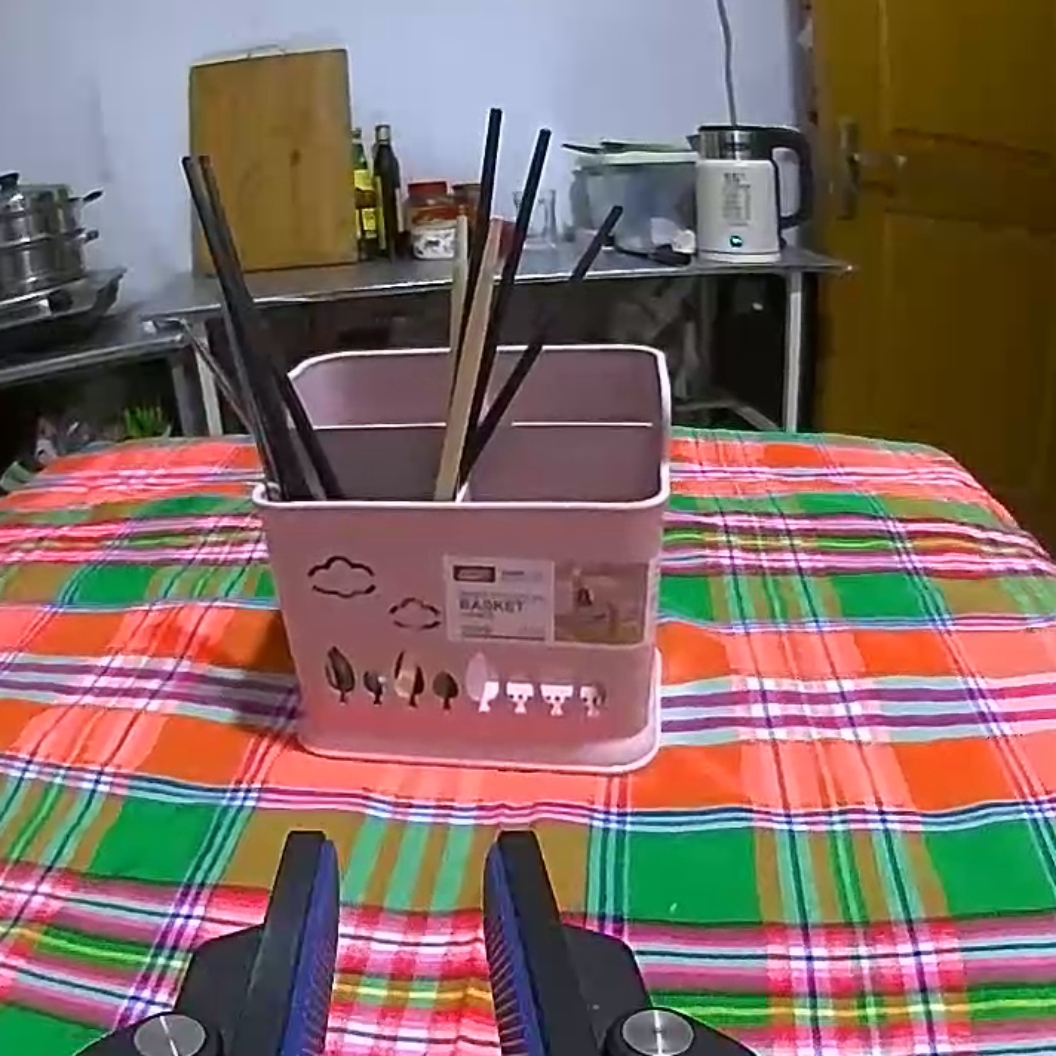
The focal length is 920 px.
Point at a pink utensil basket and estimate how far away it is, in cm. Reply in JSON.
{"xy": [487, 631], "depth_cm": 32.8}
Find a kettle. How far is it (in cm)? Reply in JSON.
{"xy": [743, 181], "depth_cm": 129.2}
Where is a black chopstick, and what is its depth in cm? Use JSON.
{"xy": [496, 416], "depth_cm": 32.9}
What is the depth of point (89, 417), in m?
1.440
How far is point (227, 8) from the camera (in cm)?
146.6
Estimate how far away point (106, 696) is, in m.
0.412
